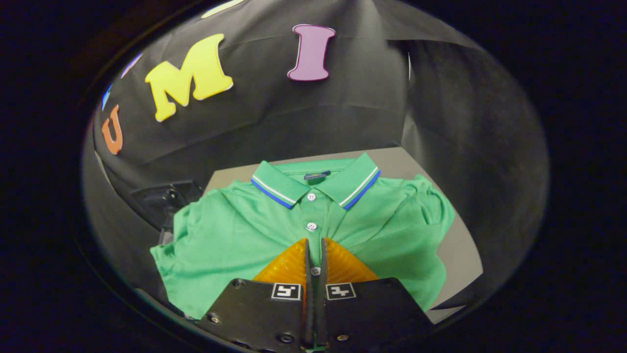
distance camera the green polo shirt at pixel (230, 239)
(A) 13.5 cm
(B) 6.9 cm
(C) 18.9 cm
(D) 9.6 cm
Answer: (A)
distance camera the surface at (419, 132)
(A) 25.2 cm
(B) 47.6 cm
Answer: (B)
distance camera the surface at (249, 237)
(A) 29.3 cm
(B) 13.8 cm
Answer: (B)
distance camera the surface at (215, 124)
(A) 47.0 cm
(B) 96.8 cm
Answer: (A)
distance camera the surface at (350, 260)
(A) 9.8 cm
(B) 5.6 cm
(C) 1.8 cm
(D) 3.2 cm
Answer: (A)
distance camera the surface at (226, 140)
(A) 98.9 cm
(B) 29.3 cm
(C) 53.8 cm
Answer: (C)
